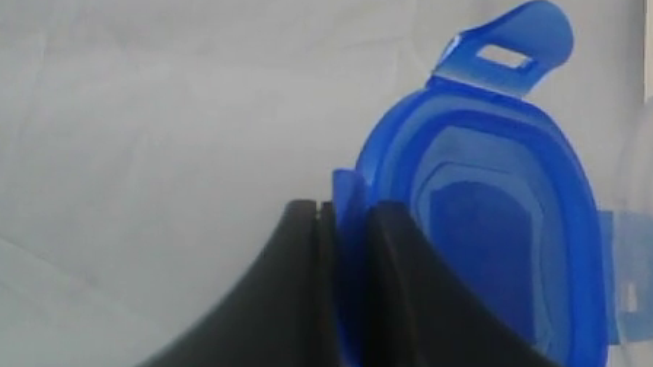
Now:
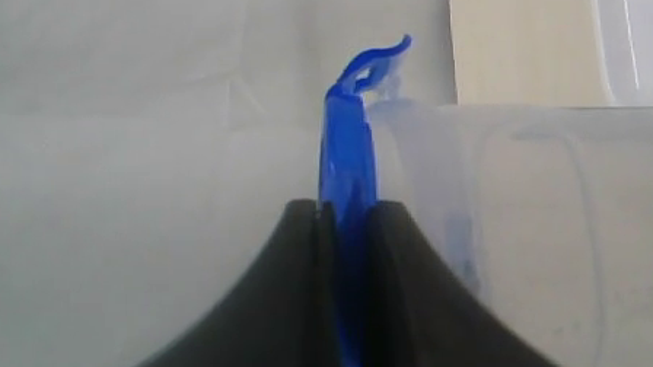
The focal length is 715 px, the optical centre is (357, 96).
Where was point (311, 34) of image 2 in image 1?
[488, 4]
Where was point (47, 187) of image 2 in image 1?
[214, 132]
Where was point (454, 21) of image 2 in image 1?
[649, 2]
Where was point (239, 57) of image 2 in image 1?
[411, 22]
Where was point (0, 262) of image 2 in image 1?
[166, 200]
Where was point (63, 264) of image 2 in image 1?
[223, 210]
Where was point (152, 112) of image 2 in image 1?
[319, 70]
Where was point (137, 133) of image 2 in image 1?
[303, 89]
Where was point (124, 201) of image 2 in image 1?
[285, 156]
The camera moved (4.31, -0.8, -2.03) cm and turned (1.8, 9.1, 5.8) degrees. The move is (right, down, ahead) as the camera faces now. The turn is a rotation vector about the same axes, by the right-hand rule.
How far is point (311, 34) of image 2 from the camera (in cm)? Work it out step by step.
Match in image 1: (488, 4)
Lens distortion: small
With the camera's turn undone = (488, 4) rotated by (-1.8, -9.1, -5.8) degrees = (364, 21)
Parallax in x = 364 - 311 = 53 px
Pixels from centre = 364 - 357 = 7 px
Depth = (focal length * move right - pixels from centre * move ahead) / parallax = (715 * 4.31 - 7 * (-2.03)) / 53 = (3081.65 - (-14.21)) / 53 = 3095.86 / 53 = 58.4 cm
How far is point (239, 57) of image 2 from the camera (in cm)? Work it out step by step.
Match in image 1: (411, 22)
Lens distortion: small
With the camera's turn undone = (411, 22) rotated by (-1.8, -9.1, -5.8) degrees = (291, 45)
Parallax in x = 291 - 239 = 52 px
Pixels from centre = 291 - 357 = -66 px
Depth = (focal length * move right - pixels from centre * move ahead) / parallax = (715 * 4.31 - (-66) * (-2.03)) / 52 = (3081.65 - 133.98) / 52 = 2947.67 / 52 = 56.7 cm
